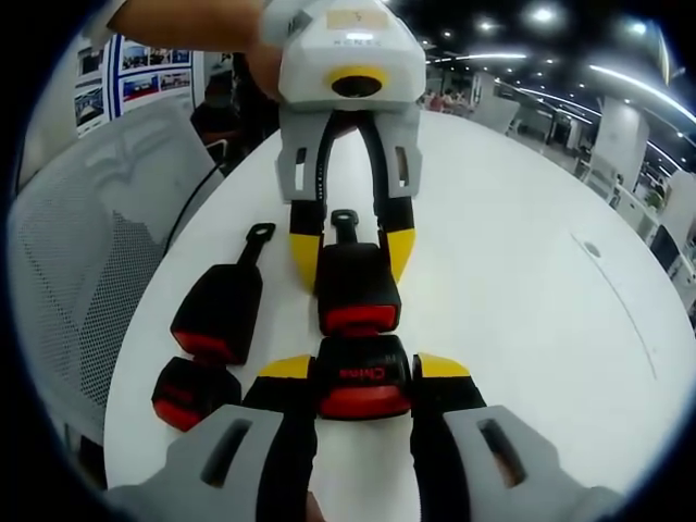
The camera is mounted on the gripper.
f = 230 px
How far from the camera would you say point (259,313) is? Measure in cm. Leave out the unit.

16.0

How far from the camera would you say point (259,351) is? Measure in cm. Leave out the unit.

13.7

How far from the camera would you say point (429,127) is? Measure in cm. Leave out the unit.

69.7

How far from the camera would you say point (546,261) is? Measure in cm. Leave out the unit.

21.6

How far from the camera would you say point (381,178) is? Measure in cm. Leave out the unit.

14.7

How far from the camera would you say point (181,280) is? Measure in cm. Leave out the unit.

17.6

